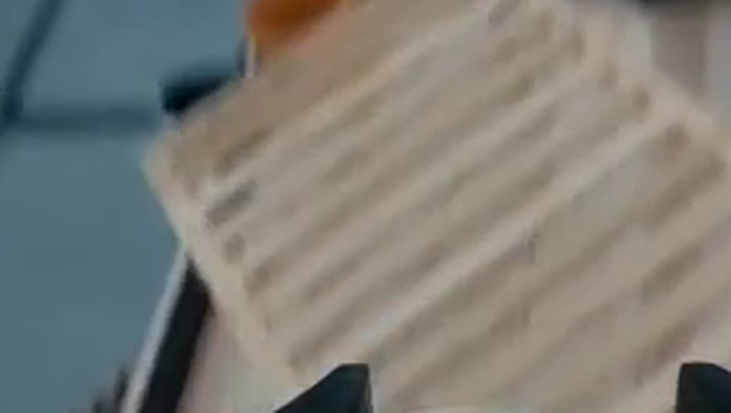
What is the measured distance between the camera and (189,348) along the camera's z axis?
624 millimetres

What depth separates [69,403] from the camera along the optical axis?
1.723 meters

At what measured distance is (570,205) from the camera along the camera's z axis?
18.26 inches

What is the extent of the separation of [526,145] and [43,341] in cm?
159.8

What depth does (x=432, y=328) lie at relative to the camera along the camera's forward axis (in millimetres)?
453

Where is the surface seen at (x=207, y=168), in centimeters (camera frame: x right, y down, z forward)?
(-10.4, -2.5, 58.1)

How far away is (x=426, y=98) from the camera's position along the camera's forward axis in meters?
0.561

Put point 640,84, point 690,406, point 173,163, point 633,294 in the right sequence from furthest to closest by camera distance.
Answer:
point 173,163
point 640,84
point 633,294
point 690,406

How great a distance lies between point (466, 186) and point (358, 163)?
8.1 cm

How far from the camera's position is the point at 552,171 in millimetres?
479

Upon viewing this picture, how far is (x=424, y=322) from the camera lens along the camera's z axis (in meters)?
0.456

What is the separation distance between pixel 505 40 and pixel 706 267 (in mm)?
218

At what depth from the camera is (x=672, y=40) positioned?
663 millimetres

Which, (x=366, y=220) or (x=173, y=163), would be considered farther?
(x=173, y=163)

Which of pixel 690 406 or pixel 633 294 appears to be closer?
pixel 690 406

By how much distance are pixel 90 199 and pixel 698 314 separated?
1874 millimetres

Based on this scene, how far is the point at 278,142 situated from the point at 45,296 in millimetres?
1520

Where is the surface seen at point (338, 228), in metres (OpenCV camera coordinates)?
(-0.015, 0.014, 0.519)

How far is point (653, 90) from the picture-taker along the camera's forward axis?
1.638ft

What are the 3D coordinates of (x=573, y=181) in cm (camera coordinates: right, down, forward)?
(11.8, -1.4, 47.1)

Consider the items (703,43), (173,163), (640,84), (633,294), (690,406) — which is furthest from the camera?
(703,43)

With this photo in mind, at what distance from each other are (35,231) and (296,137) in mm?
1682
